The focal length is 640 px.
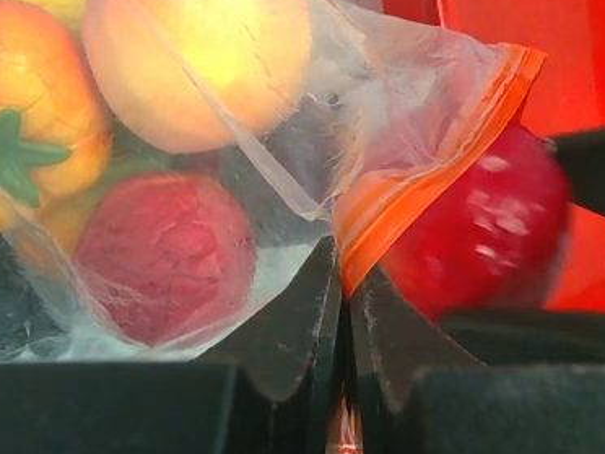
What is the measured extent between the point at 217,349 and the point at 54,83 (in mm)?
155

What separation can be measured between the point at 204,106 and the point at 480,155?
10.1 cm

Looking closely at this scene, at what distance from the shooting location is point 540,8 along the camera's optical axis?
41.7 cm

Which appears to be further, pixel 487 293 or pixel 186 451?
pixel 487 293

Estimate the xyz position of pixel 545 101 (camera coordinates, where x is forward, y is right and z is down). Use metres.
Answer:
(0.431, 0.171, -0.088)

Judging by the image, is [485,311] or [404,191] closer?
[404,191]

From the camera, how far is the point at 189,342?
24.2cm

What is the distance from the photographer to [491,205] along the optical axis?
0.178 metres

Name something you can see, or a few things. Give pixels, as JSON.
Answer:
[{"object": "zipper", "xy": [438, 163]}, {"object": "bag", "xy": [252, 8]}, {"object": "peach ball", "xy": [194, 25]}]

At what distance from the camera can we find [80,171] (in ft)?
0.733

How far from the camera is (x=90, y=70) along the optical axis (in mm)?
212

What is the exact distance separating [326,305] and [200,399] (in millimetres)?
69

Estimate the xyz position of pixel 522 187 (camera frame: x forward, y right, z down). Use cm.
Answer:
(18.2, 6.5, -1.1)

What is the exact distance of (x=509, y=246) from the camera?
0.178 m

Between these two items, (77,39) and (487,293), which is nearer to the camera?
(487,293)

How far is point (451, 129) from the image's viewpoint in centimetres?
17.3

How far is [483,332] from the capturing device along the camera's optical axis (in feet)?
0.545

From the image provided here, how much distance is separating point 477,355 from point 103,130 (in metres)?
0.141
